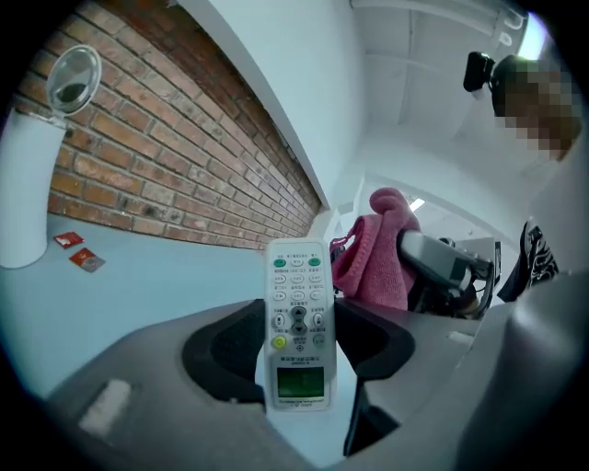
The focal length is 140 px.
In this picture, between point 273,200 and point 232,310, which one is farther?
point 273,200

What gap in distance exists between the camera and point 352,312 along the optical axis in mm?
68

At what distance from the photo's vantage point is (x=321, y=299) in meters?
0.086

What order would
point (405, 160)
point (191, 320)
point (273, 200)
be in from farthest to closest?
point (405, 160), point (273, 200), point (191, 320)

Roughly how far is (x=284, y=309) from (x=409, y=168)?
7.489 ft

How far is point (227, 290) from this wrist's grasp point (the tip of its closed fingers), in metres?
0.330

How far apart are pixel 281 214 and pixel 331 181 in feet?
2.162

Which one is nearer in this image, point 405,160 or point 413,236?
point 413,236

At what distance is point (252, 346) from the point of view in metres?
0.068

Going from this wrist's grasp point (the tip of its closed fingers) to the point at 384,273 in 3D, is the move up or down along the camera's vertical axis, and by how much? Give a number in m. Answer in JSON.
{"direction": "up", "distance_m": 0.025}

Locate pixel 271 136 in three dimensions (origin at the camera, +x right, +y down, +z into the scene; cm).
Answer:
(-13.1, -49.4, 63.0)

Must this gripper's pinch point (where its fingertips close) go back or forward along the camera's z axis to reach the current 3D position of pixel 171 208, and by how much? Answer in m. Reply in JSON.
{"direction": "forward", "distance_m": 0.275}

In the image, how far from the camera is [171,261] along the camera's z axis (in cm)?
31.2

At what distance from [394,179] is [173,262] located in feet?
7.131

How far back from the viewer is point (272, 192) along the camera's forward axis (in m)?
0.833

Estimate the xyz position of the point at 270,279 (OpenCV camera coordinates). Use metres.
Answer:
(-0.018, 0.033, 0.092)

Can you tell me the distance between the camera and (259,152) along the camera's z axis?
618mm

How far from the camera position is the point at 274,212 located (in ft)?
3.059

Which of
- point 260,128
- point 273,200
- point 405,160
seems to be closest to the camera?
point 260,128

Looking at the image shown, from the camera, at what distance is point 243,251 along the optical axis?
2.470 feet

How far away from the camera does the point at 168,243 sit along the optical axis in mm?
383

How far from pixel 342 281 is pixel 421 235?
0.230 feet

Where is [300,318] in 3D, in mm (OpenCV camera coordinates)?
(3, 57, 82)

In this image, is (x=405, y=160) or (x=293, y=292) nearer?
(x=293, y=292)

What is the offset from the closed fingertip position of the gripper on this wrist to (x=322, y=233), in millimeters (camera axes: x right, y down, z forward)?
(303, -35, 1512)

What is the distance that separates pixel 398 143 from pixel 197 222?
255.1 cm

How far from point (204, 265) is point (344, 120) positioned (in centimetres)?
143.4
